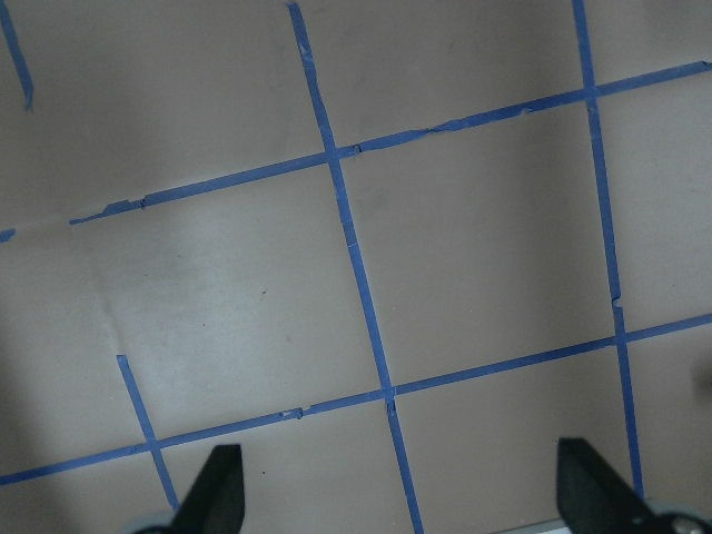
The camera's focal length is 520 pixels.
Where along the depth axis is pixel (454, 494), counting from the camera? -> 54.4 cm.
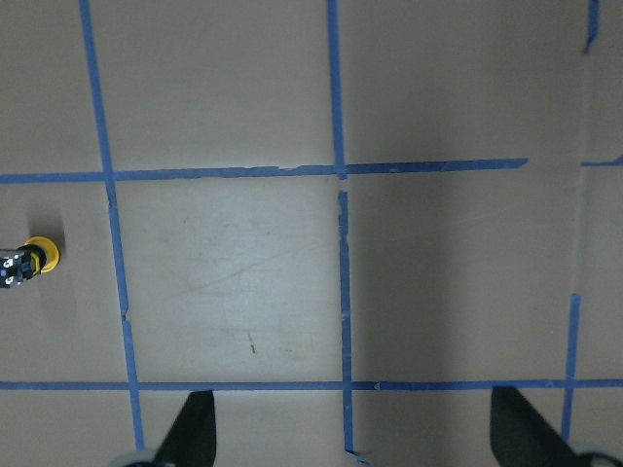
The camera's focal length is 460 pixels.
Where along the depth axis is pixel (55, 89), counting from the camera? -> 44.3 cm.
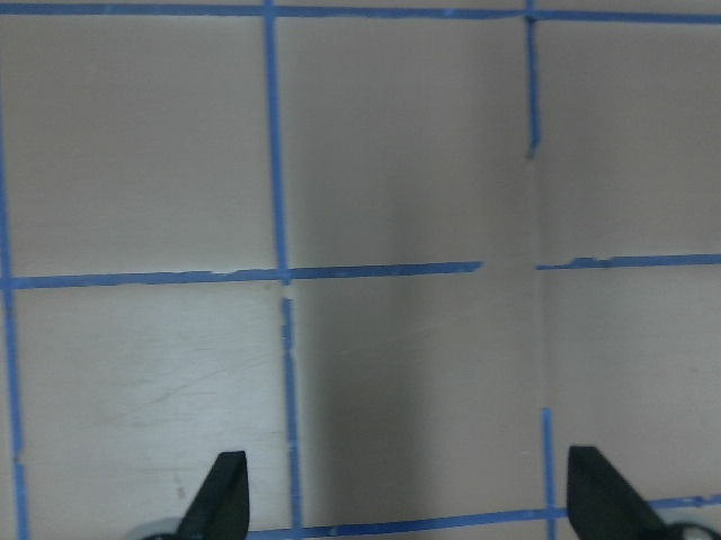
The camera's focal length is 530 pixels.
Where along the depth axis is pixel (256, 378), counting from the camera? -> 47.6 cm.
